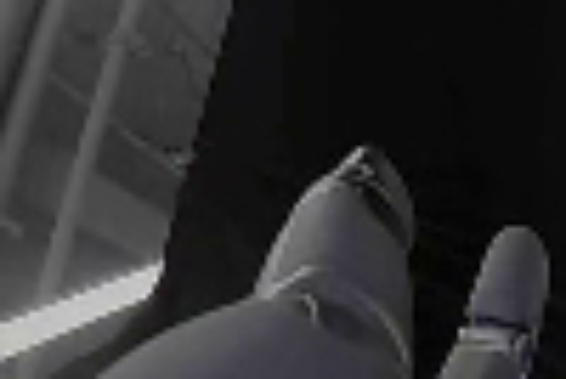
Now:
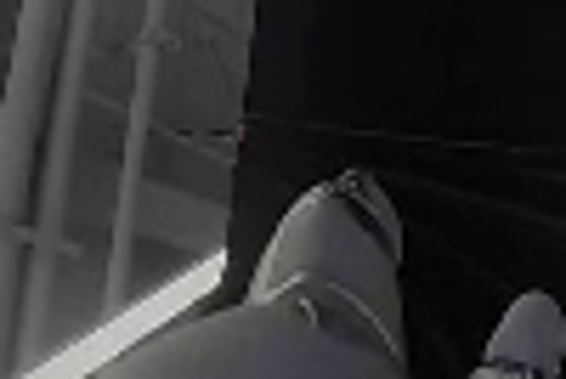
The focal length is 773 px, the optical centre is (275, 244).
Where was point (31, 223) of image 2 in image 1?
out of view
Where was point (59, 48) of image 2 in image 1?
[28, 28]
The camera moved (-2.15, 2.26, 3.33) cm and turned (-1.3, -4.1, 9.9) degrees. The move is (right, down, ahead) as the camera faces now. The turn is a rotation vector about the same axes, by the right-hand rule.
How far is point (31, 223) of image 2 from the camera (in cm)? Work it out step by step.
In image 1: out of view, so can't triangulate
Depth by eye ≈ 230.2 cm
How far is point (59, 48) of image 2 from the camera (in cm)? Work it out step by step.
In image 1: (28, 28)
Lens distortion: too large to triangulate
Depth by eye ≈ 232.0 cm
